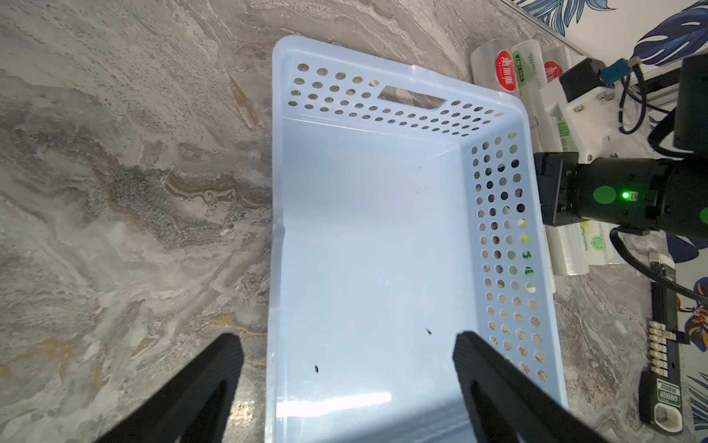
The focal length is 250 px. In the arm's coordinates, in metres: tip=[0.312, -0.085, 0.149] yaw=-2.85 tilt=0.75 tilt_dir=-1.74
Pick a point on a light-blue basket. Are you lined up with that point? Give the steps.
Light-blue basket: pixel (411, 251)
Going straight down, the gripper lands at: (290, 298)
Error right in the image ~ 0.129 m
Error up in the image ~ 0.039 m
Image right, in the arm's axes = (cos(yaw), sin(yaw)) = (cos(-2.85), sin(-2.85)) = (-0.958, -0.287)
Image up, in the arm's axes = (-sin(yaw), cos(yaw)) = (0.287, -0.958)
Move = error right * image right + error up * image up = 0.129 * (-0.958, -0.287) + 0.039 * (0.287, -0.958) = (-0.112, -0.074) m
New position = tip + move = (0.312, -0.085) + (-0.112, -0.074) = (0.200, -0.159) m
Distance to move = sqrt((-0.112)**2 + (-0.074)**2) = 0.134 m
Lined up (within 0.02 m)? 0.134 >= 0.02, so no
